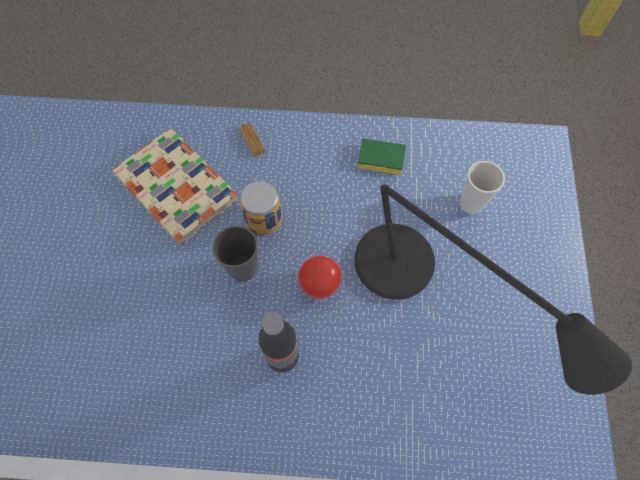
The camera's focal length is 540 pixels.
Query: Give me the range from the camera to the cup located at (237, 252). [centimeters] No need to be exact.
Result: 105 centimetres
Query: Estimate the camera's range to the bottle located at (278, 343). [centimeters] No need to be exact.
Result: 83 centimetres
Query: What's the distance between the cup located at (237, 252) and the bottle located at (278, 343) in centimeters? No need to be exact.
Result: 28 centimetres
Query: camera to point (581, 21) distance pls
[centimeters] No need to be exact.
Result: 247 centimetres
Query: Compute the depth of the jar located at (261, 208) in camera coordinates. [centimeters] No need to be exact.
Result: 101 centimetres
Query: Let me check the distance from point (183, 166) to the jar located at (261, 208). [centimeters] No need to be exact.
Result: 23 centimetres
